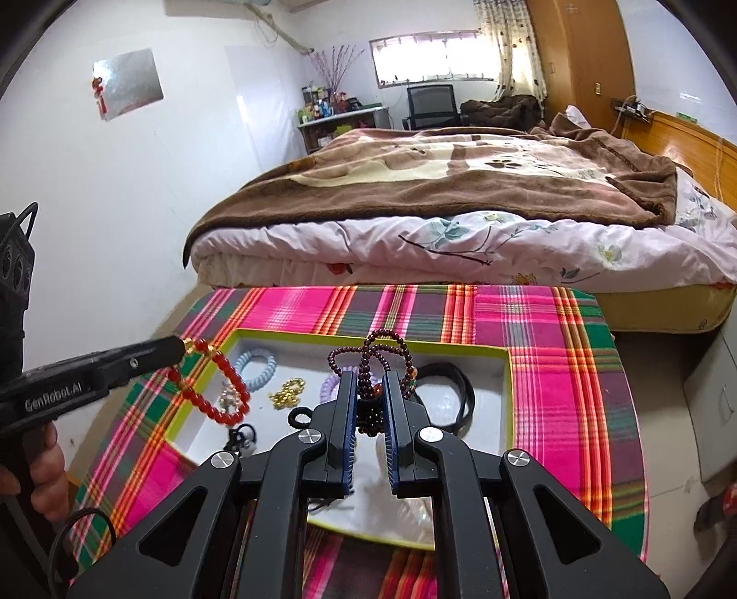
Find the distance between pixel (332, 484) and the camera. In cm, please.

6.1 centimeters.

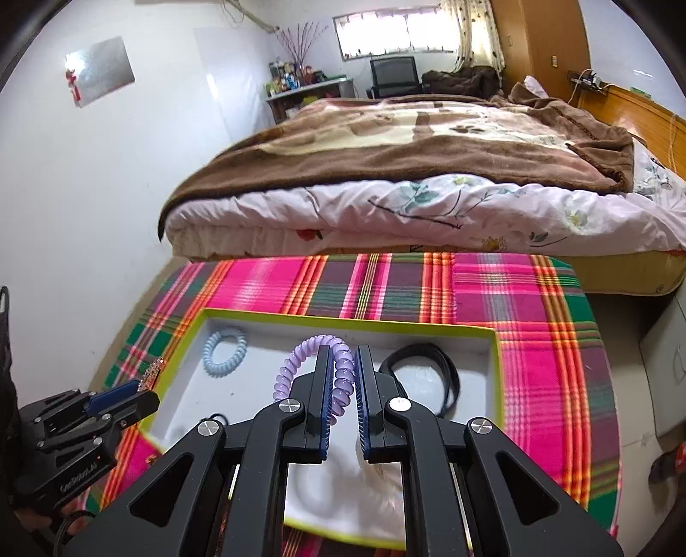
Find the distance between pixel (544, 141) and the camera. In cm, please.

65.8 centimeters.

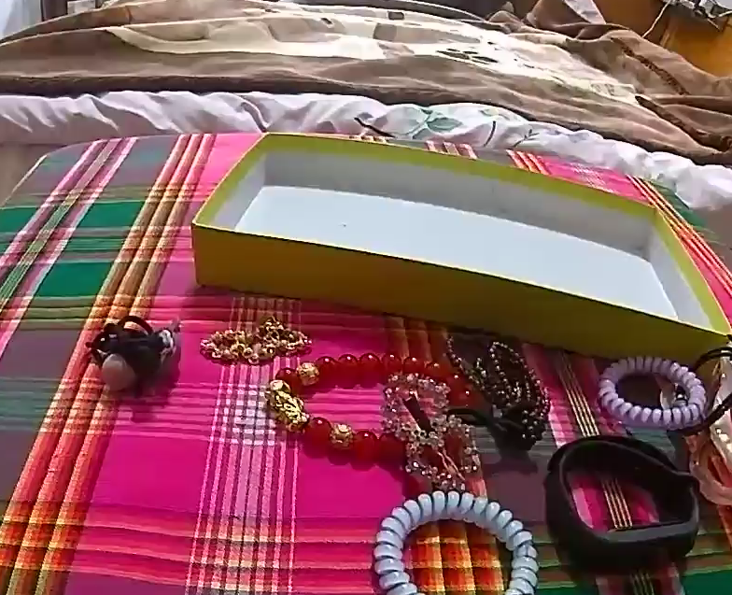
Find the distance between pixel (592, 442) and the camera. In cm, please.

20.8 centimeters.

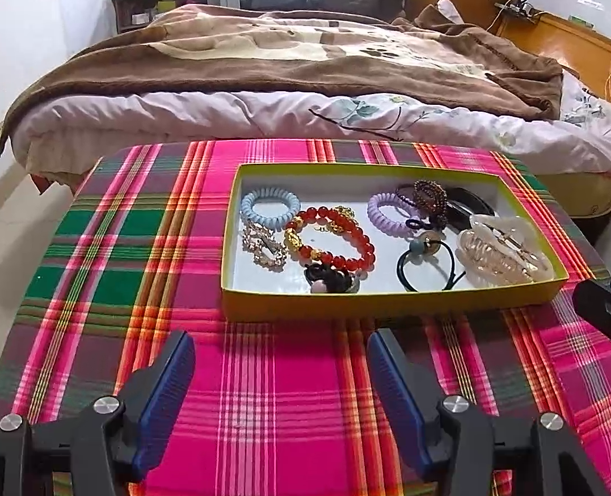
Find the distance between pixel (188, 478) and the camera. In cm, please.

15.1 centimeters.

